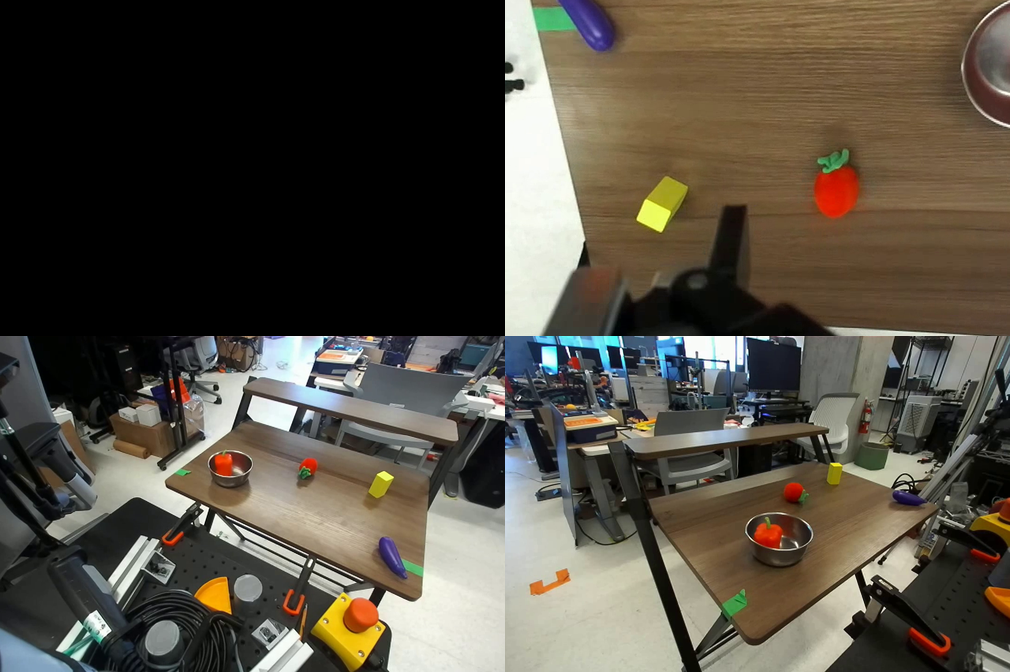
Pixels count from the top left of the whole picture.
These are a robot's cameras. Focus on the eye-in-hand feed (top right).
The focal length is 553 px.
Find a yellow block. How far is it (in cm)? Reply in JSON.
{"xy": [662, 204], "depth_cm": 60.2}
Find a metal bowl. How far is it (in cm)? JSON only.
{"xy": [998, 55], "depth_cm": 51.1}
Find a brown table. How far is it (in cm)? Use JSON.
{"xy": [772, 89], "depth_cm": 57.0}
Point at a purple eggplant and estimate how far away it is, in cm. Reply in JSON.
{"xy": [583, 16], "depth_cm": 54.1}
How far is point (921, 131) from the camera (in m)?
0.563
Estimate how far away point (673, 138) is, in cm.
61.3
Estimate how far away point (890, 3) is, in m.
0.516
